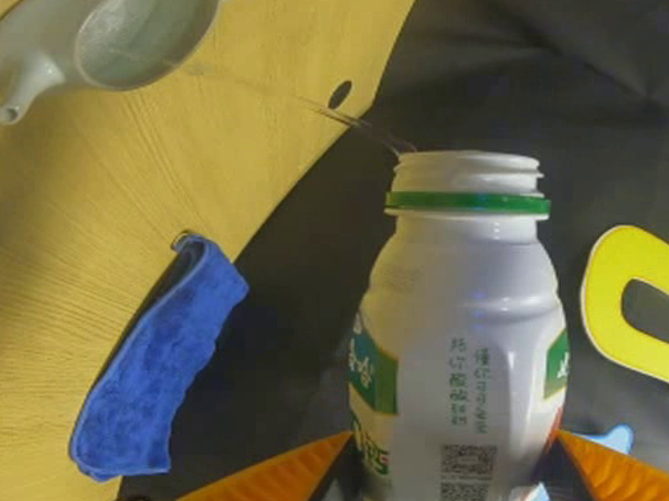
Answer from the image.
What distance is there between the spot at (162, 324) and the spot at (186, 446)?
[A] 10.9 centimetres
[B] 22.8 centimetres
B
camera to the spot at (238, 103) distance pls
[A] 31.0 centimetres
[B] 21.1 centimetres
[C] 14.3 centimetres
A
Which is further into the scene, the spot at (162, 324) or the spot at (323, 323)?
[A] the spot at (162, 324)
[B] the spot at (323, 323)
B
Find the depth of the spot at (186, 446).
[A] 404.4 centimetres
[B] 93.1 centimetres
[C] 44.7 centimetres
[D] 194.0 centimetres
C
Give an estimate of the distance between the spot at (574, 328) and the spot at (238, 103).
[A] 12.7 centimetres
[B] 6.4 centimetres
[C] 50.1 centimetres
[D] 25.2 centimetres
C
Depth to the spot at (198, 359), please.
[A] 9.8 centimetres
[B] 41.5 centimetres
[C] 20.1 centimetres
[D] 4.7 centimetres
B
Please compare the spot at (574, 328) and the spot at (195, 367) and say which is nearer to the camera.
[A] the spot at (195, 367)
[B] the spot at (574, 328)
A
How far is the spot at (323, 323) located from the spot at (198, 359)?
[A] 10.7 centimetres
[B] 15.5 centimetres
B
